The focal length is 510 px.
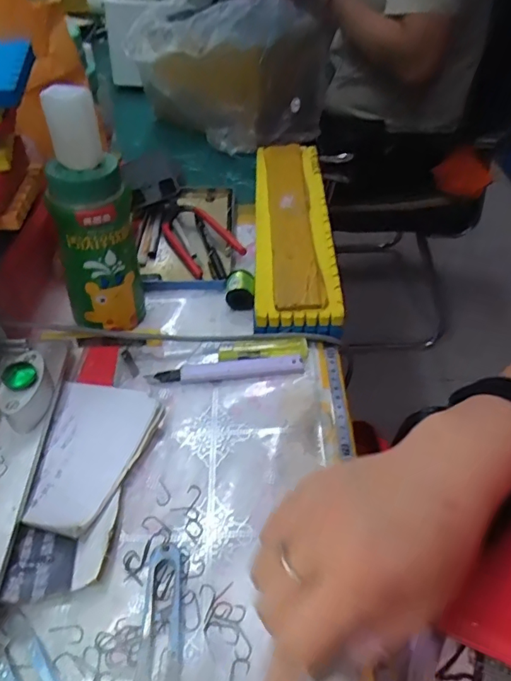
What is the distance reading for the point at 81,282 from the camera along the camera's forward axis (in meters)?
0.423

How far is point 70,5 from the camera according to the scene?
112.5cm

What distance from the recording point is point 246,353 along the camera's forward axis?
1.440 ft

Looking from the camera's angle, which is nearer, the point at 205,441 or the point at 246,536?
the point at 246,536

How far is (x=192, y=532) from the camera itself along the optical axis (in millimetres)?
333

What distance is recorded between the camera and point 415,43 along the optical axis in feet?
2.761

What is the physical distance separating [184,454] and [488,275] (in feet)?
3.872

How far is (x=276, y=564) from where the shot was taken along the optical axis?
0.762ft

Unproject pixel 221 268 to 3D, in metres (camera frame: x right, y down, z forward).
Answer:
(-0.035, -0.075, 0.530)

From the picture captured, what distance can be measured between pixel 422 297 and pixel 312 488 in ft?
5.229

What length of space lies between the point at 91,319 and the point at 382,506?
312mm

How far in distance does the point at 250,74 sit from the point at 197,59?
0.068m

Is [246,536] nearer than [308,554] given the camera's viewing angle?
No

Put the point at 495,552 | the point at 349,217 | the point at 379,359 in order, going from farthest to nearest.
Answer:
the point at 379,359 > the point at 349,217 > the point at 495,552

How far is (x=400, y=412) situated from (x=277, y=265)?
1440 millimetres

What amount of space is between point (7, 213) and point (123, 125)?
1.755ft

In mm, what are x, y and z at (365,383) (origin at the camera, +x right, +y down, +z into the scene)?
(385, 149, 1766)

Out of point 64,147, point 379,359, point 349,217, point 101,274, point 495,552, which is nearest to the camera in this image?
point 495,552

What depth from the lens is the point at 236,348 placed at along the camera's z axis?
17.40 inches

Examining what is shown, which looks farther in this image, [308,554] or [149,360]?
[149,360]

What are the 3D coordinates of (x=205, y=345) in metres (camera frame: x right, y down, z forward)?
(-0.044, 0.005, 0.452)

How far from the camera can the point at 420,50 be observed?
85.9cm

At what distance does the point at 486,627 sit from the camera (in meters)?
0.238
